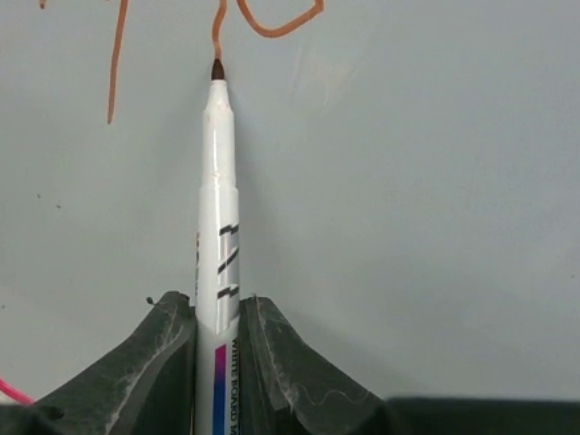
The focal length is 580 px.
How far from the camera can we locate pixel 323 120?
5.96 inches

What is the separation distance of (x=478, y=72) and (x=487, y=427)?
0.380 ft

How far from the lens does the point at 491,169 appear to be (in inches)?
5.67

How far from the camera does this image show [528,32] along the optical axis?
0.128 meters

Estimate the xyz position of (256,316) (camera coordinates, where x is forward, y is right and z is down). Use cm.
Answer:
(11.9, -0.7, 2.1)

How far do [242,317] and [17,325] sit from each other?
0.155m

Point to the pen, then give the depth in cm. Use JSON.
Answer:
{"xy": [217, 183], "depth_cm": 14.0}

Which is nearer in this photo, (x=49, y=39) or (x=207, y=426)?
(x=207, y=426)

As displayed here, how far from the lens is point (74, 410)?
0.229 ft

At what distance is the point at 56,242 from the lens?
0.204 metres

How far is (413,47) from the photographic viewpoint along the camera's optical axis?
0.448ft

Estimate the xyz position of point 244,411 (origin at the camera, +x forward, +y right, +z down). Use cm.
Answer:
(10.8, -0.9, 3.7)

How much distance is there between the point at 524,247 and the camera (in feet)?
0.494

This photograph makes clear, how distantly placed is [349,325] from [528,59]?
0.295 ft

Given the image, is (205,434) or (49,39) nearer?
(205,434)

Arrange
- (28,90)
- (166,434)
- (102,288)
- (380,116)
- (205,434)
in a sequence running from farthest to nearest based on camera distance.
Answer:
(102,288) > (28,90) > (380,116) > (205,434) > (166,434)

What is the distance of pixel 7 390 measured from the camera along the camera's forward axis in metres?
0.258

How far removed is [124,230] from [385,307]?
0.089 m
